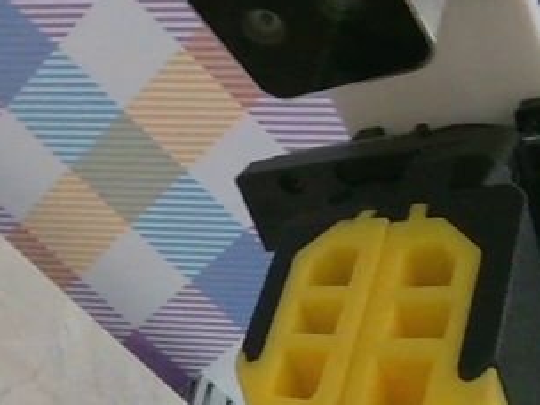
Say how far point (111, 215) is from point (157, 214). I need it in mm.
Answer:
Roughly 50 mm
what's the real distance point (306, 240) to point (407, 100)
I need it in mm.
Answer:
Roughly 42 mm
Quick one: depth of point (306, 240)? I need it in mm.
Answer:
Roughly 149 mm
